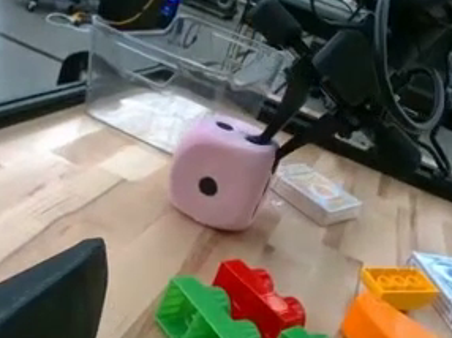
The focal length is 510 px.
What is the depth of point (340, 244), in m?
0.50
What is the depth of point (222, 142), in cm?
42.5
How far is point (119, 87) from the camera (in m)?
0.56
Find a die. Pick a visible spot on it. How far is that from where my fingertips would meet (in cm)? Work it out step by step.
Where the fingertips would meet: pixel (295, 259), depth ≈ 11.0 cm
Die: pixel (222, 174), depth ≈ 42.8 cm
Ahead = object depth - fingertip depth = 42.8 - 11.0 = 31.8 cm
Right of the fingertips ≈ -3.2 cm
Down from the fingertips ≈ -1.5 cm
Total distance = √(ahead² + right² + down²) = √(31.8² + (-3.2)² + (-1.5)²) = 32.0 cm
